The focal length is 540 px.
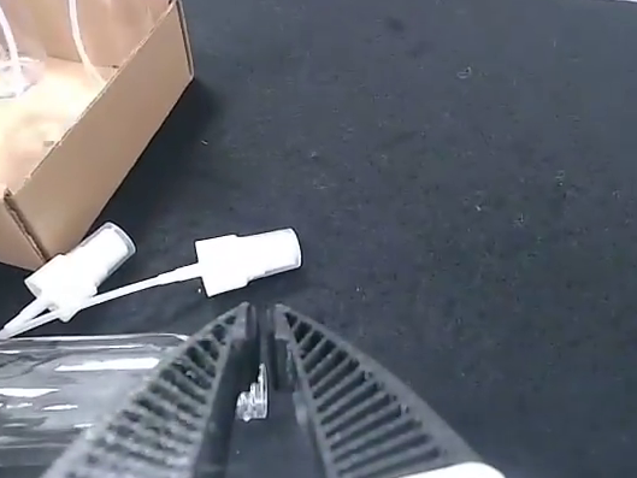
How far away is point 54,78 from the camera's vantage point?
12.35 inches

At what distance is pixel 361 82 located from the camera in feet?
1.02

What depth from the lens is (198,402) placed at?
100 millimetres

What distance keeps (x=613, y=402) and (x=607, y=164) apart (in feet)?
0.41

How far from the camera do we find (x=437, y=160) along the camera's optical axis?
0.894 feet

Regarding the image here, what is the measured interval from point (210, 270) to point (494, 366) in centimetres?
11.6

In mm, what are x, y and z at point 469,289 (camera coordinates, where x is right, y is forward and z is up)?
(63, 226, -21)

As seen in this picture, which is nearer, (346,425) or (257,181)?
(346,425)

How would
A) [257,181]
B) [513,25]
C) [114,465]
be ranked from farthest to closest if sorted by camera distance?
[513,25]
[257,181]
[114,465]

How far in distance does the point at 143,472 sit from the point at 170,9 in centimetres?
24.4

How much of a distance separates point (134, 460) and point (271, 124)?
226 mm

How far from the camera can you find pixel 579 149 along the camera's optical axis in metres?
0.28

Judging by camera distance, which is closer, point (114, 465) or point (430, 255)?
point (114, 465)

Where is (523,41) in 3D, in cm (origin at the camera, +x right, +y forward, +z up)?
(12.4, 33.3, 11.9)

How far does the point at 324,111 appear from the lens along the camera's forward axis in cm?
29.7

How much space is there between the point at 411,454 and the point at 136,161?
227mm

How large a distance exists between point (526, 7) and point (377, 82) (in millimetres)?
125

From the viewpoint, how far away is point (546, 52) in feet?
1.07

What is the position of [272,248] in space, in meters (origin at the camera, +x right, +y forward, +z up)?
(-0.019, 0.223, -0.004)

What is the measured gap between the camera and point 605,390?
0.20 metres

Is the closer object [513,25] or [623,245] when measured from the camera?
[623,245]

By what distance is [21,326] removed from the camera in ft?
0.70

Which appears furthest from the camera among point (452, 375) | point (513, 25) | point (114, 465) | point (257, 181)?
point (513, 25)
